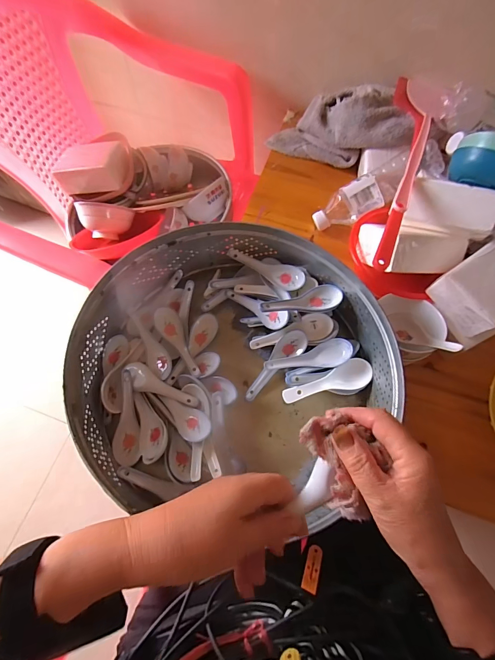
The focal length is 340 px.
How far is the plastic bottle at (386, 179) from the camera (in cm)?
56.9
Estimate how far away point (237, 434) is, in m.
0.418
